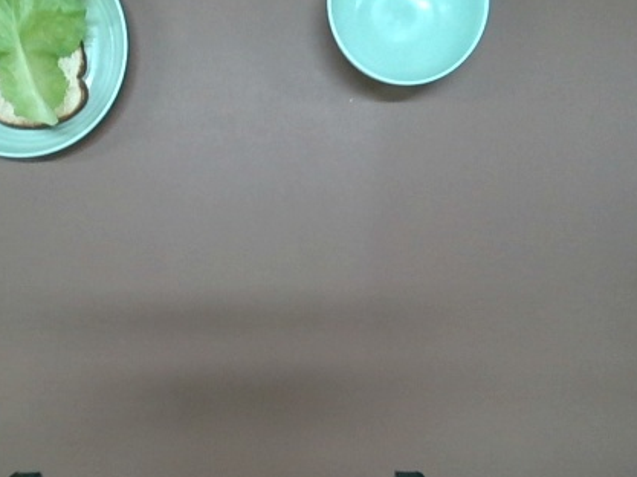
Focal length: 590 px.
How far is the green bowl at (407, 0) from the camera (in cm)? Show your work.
Actual size ≈ 13.7 cm
Opposite edges: (326, 1), (489, 1)
Apparent size = 489 − 326 = 163 px
Distance = focal length × actual size ÷ apparent size = 590 × 13.7 ÷ 163 = 49.6 cm
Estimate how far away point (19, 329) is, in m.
0.573
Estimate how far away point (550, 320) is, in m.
0.570
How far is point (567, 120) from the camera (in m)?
0.546
